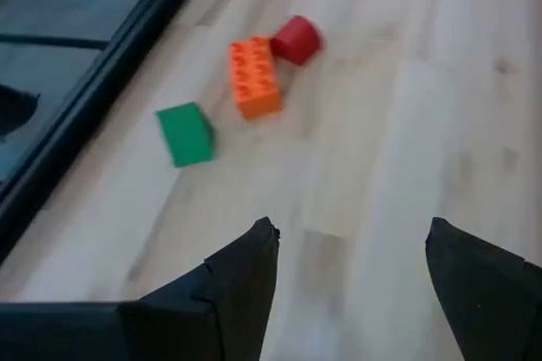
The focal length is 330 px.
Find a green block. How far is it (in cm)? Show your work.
Position in the image: (184, 134)
Edges: (180, 105), (196, 163)
Size in pixels = sqrt((196 - 180)^2 + (163 - 105)^2) = 60 px
Physical size: about 4.1 cm
Depth = focal length * physical size / size in pixels = 330 * 4.1 / 60 = 22.5 cm
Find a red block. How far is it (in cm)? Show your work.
Position in the image: (295, 38)
Edges: (280, 58), (314, 24)
Size in pixels = sqrt((314 - 280)^2 + (58 - 24)^2) = 48 px
Physical size: about 3.7 cm
Depth = focal length * physical size / size in pixels = 330 * 3.7 / 48 = 25.4 cm
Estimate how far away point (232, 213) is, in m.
0.21
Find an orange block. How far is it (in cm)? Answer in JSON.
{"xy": [254, 76], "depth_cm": 24.2}
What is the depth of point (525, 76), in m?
0.23
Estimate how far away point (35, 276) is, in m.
0.21
